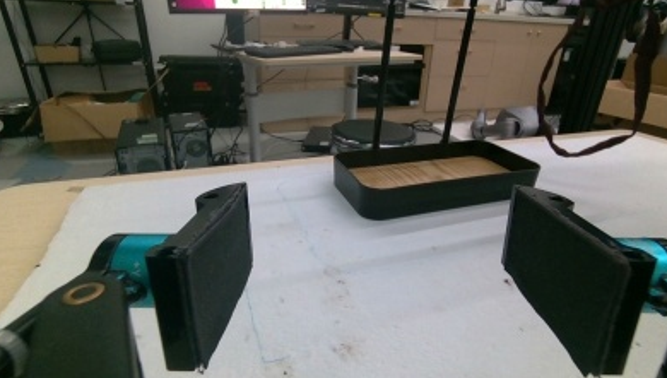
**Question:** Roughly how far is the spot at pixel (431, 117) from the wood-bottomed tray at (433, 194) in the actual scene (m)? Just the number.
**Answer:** 2.96

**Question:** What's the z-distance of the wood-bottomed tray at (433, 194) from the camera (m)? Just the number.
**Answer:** 0.34

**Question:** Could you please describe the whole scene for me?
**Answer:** Two black gripper jaws with teal parts behind them are held open over a white-covered table, with a black-rimmed tray with a wood-look base standing beyond them. Behind the table is a cluttered room with wooden cabinets, a small workbench, shelving and cardboard boxes.

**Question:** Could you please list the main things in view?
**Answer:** In view are two gripper jaws, a white-topped table, a black tray, cardboard boxes, shelving, a workbench and wooden cabinets.

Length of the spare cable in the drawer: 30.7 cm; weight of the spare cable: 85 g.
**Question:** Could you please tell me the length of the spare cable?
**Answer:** The spare cable is 30.7 cm long.

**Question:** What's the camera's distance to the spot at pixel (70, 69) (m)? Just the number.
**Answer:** 2.75

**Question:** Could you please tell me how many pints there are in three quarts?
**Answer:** There are six pints in three quarts.

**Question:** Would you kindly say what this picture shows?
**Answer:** It shows an open robotic gripper above a white tabletop, facing a black tray with a wooden-looking base in a cluttered workroom.

